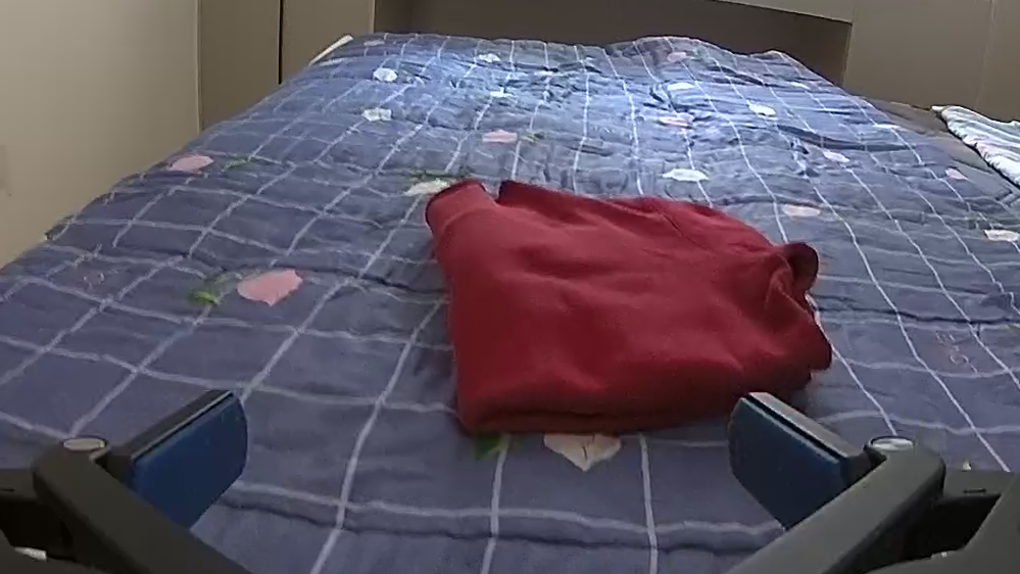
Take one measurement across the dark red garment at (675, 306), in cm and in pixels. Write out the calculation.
Actual size ≈ 20.4 cm
Opposite edges: (447, 306), (812, 306)
Size in pixels = 812 - 447 = 365 px
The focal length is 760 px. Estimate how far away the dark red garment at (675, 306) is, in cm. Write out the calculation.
Distance from the camera = focal length · actual size / size in pixels = 760 · 20.4 / 365 = 42.5 cm
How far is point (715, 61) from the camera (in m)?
1.39
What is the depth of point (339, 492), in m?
0.31
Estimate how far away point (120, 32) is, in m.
1.68
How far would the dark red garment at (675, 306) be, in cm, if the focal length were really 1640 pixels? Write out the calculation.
Distance from the camera = focal length · actual size / size in pixels = 1640 · 20.4 / 365 = 91.7 cm
